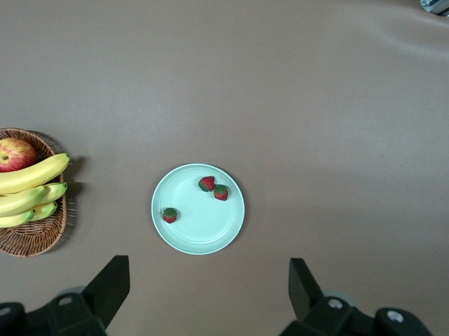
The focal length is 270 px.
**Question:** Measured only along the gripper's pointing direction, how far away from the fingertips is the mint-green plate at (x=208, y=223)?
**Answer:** Approx. 43.0 centimetres

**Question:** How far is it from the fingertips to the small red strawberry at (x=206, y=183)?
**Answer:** Approx. 41.0 centimetres

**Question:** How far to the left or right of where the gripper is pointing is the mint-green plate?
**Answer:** Left 3.2 centimetres

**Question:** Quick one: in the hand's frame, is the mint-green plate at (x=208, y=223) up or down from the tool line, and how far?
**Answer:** Down 9.2 centimetres

